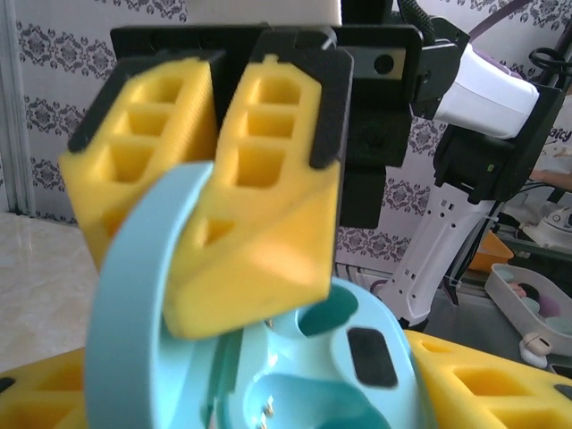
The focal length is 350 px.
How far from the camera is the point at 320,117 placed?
73 millimetres

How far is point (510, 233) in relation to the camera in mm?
1310

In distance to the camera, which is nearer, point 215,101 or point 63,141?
point 215,101

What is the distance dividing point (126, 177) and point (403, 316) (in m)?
0.47

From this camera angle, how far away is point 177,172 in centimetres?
6.4

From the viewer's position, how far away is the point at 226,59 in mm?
104

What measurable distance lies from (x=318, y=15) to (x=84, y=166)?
0.285 feet

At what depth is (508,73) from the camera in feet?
1.06

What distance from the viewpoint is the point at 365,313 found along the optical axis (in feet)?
0.24

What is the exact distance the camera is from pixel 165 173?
6.4cm

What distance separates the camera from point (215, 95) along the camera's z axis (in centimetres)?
9.4

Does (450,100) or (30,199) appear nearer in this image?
(450,100)

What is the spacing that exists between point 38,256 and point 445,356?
0.75 m

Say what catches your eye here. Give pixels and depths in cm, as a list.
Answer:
- raised lid (135,305): 4.7 cm
- socket (331,316): 8.4 cm

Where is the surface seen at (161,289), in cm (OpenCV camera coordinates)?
(-1.7, 1.0, 4.9)

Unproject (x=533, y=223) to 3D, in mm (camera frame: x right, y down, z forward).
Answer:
(948, 24, 1303)

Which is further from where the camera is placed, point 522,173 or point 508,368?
point 522,173

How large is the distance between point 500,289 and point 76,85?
3.395 ft
